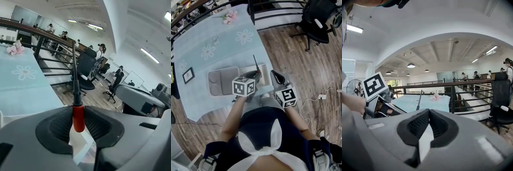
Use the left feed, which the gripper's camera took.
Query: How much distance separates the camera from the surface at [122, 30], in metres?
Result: 2.30
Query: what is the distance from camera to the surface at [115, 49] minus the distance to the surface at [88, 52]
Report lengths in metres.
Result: 2.16
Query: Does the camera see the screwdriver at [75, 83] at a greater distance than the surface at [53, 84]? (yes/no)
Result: No
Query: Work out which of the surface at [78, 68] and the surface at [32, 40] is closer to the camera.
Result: surface at [78, 68]
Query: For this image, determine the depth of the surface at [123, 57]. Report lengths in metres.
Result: 4.27
